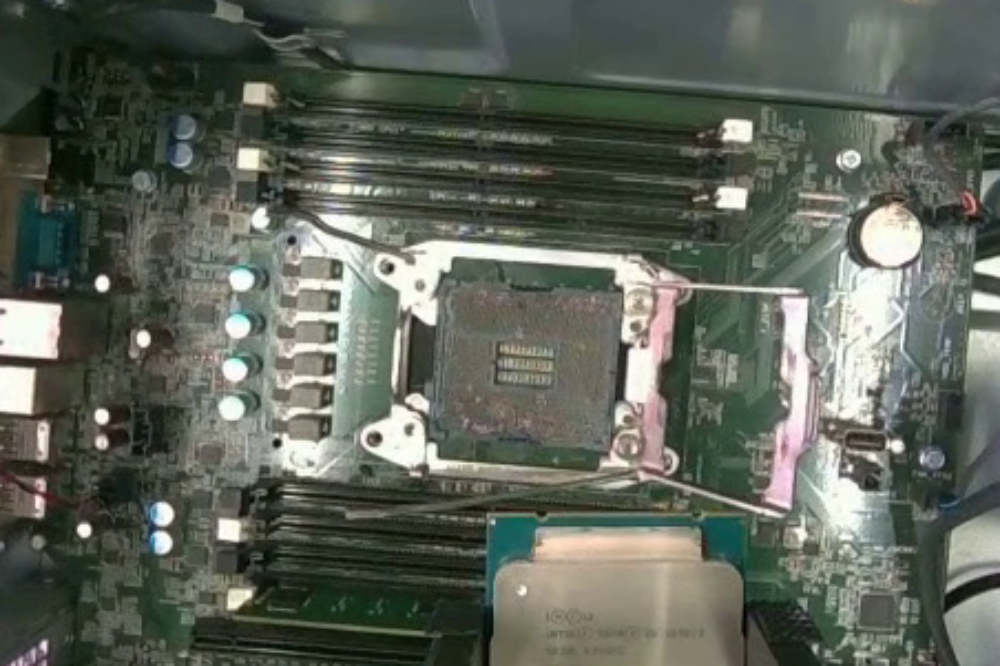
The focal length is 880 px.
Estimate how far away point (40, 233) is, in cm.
27.8
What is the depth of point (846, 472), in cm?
28.7
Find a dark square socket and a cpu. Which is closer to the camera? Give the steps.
Dark square socket: pixel (525, 366), depth ~ 28.4 cm
Cpu: pixel (611, 653), depth ~ 14.3 cm
Compare the depths: 14.3 < 28.4
Closer to the camera: cpu
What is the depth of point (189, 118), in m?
0.279
